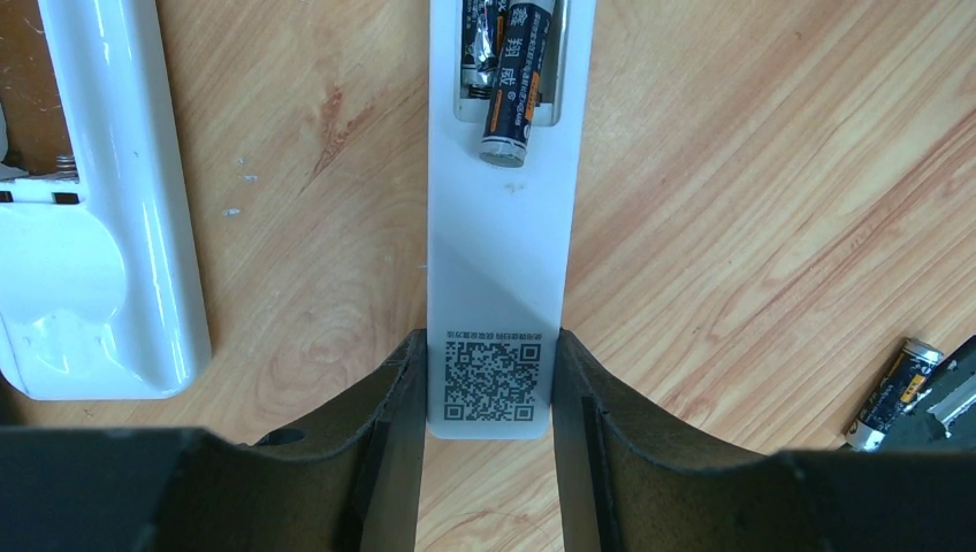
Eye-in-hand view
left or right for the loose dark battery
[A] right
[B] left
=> A
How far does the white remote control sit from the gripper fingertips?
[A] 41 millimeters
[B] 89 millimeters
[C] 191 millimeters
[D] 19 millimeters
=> A
